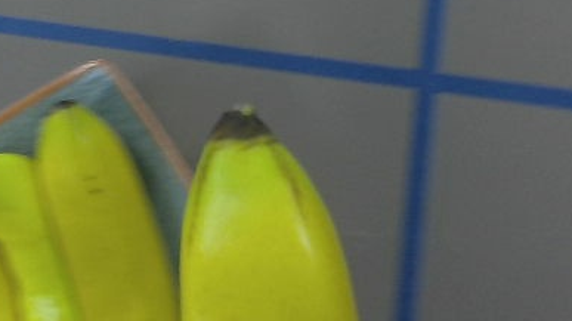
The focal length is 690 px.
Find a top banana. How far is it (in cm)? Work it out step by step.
Location: (99, 209)
Endpoints: (72, 280), (167, 258)
Span in the image = sqrt((167 - 72)^2 + (280 - 258)^2) = 98 px
Physical span ≈ 4.3 cm
Distance = focal length * physical span / span in the image = 690 * 4.3 / 98 = 30.3 cm
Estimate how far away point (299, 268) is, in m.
0.136
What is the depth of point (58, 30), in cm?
38.5
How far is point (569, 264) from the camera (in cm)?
34.1
